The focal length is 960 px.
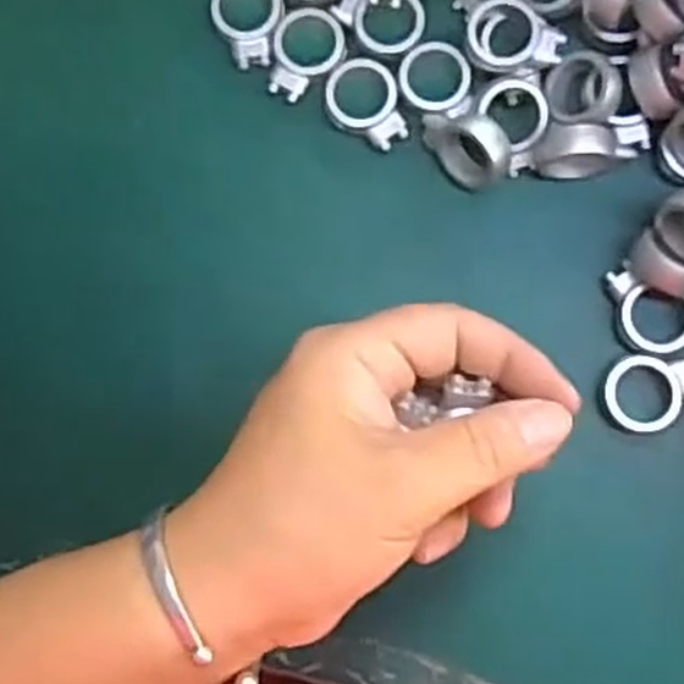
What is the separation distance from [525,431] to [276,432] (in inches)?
2.67

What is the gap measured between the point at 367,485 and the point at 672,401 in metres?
0.135

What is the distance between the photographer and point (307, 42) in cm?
34.2

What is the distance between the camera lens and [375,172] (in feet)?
1.131

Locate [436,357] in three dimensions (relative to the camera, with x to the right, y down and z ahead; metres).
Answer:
(0.027, 0.004, 0.273)

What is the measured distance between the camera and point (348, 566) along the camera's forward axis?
0.249 metres

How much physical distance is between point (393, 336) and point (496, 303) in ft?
0.290

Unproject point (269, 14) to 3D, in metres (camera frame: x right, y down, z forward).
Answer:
(-0.027, -0.120, 0.344)

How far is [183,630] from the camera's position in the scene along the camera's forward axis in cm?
25.1

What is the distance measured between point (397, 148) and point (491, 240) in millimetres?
47

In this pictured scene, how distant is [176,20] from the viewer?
351mm

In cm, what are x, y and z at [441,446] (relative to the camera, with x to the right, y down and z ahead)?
(2.6, 2.7, 25.4)

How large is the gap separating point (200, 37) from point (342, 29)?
5.3 centimetres

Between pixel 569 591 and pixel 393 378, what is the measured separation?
0.118 m

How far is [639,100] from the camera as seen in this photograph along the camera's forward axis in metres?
0.328

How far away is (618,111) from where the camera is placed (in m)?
0.331

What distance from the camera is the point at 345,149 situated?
0.344m

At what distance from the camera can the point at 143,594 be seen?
25.2cm
